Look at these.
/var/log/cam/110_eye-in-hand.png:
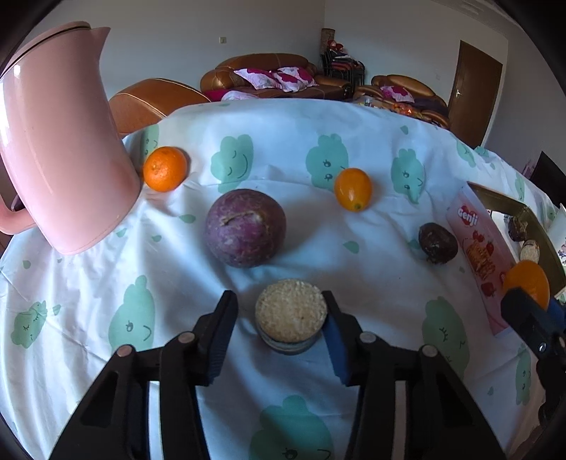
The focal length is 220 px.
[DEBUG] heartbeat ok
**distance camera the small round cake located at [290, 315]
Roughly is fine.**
10 cm.

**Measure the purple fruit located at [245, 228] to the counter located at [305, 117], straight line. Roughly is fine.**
15 cm.

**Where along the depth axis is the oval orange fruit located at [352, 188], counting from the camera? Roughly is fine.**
17 cm.

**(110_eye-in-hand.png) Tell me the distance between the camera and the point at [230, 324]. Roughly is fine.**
10 cm.

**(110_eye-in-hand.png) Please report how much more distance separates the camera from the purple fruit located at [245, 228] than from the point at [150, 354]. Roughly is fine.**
4 cm.

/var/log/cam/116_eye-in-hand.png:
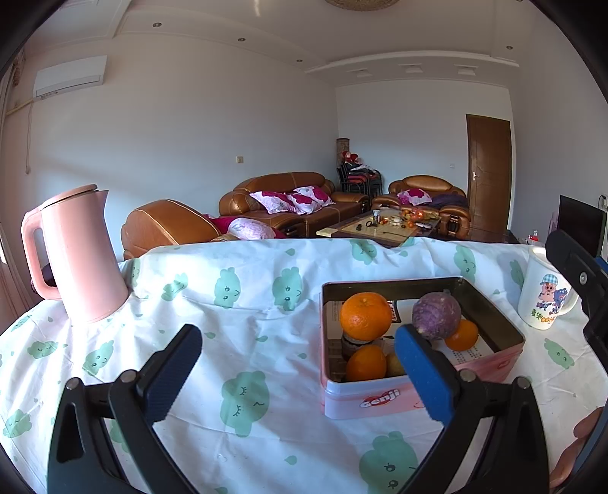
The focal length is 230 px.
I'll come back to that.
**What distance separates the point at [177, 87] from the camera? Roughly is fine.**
176 cm.

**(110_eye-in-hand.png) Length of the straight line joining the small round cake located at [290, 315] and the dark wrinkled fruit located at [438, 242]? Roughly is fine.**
13 cm.

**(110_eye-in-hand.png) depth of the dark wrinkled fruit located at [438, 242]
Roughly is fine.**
13 cm.

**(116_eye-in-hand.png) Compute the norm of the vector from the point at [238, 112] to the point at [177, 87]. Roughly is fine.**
92 cm.

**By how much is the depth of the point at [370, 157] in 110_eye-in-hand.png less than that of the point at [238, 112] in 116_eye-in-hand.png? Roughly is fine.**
229 cm.

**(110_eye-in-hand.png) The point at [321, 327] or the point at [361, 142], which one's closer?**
The point at [321, 327].

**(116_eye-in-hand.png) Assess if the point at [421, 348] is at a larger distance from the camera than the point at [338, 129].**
Nope.

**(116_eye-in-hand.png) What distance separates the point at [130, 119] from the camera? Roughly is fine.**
151 cm.

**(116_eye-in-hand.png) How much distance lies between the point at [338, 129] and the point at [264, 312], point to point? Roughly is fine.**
492 cm.

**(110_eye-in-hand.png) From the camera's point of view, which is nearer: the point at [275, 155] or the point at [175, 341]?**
The point at [175, 341].

